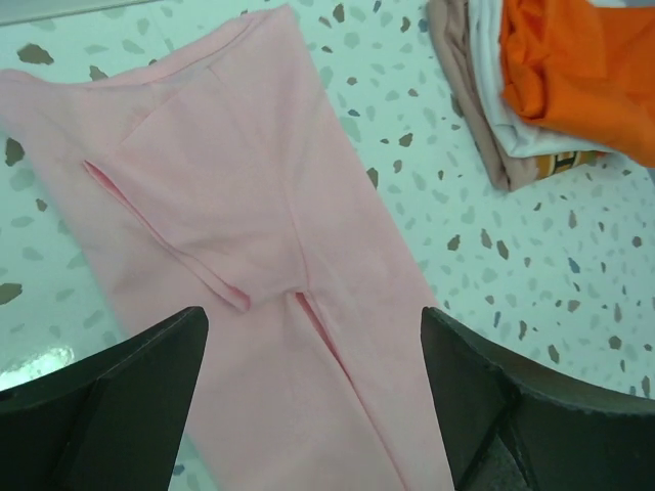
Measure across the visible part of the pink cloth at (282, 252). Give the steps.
Actual size: about 21.9 cm
Edge pixels: (127, 329), (380, 204)
Apparent size = sqrt((380 - 127)^2 + (329 - 204)^2) = 282 px
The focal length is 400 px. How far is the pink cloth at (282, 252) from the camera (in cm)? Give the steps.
Depth = focal length * actual size / apparent size = 400 * 21.9 / 282 = 31.1 cm
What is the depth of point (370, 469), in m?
0.309
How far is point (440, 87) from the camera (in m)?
0.403
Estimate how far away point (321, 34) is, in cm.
35.8
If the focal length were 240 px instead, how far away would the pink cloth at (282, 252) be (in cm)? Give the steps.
Depth = focal length * actual size / apparent size = 240 * 21.9 / 282 = 18.6 cm
